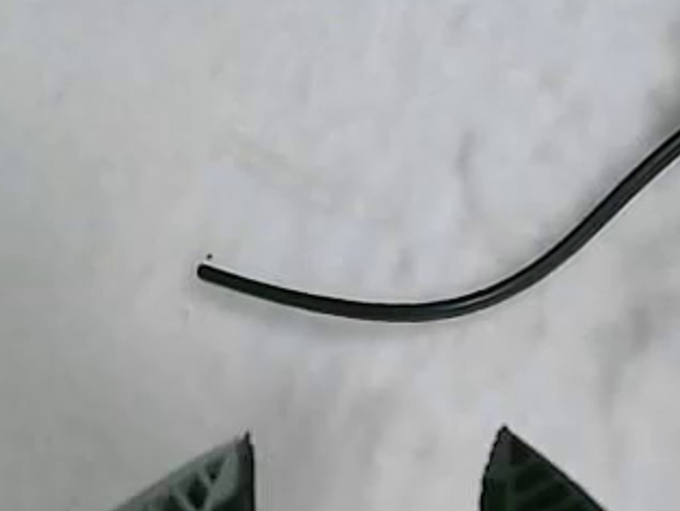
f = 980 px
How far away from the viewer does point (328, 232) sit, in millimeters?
It's 190 millimeters away.
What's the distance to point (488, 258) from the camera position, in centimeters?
About 18.5 centimeters.
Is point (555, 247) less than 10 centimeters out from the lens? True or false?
False.
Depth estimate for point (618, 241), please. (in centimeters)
Around 18.3 centimeters.
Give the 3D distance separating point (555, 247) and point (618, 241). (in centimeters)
Around 1.2 centimeters, point to point.
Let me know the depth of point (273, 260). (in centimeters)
Point (273, 260) sits about 18.9 centimeters away.
